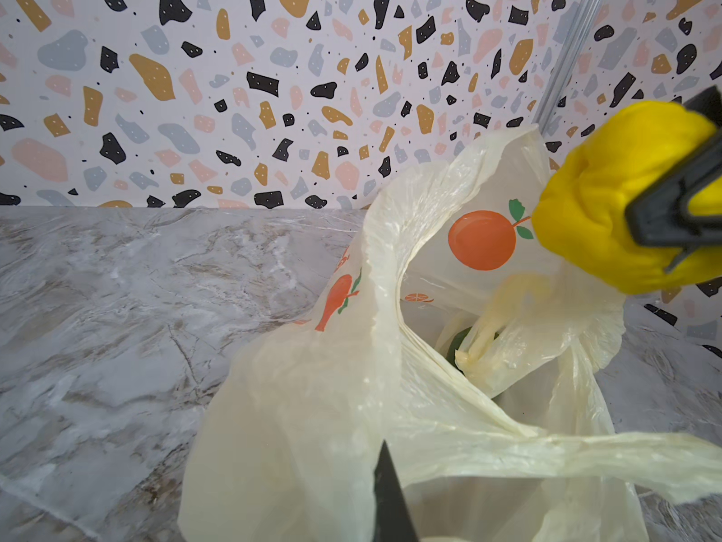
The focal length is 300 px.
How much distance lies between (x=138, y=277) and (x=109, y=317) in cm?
6.9

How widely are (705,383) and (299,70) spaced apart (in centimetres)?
78.2

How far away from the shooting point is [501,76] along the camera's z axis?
0.694m

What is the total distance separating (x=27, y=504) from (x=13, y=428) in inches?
2.63

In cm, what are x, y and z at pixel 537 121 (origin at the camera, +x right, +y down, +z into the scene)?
(45.2, -35.3, 78.0)

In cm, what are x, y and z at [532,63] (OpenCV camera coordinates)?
(39.5, -44.1, 70.7)

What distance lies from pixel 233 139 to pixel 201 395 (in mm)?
442

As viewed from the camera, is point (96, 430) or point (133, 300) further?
point (133, 300)

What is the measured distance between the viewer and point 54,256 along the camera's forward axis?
404mm

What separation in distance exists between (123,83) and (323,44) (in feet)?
1.028

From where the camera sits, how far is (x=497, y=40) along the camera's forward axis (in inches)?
25.62

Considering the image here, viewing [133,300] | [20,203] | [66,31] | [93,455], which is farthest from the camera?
[20,203]

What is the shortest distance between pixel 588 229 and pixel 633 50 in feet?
2.596

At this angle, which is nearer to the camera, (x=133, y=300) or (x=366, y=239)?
(x=366, y=239)

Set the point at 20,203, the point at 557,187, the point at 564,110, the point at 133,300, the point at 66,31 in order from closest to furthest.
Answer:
1. the point at 557,187
2. the point at 133,300
3. the point at 66,31
4. the point at 20,203
5. the point at 564,110

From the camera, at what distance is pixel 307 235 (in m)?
0.557

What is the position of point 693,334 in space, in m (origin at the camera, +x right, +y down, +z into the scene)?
(0.633, 0.113, 0.549)

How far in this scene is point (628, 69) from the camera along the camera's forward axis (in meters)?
0.627

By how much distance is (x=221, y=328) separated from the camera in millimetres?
354

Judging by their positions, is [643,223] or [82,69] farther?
[82,69]

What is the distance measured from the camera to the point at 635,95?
2.032ft

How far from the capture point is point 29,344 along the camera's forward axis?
30.1 centimetres

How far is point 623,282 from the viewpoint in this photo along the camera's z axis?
0.394 feet
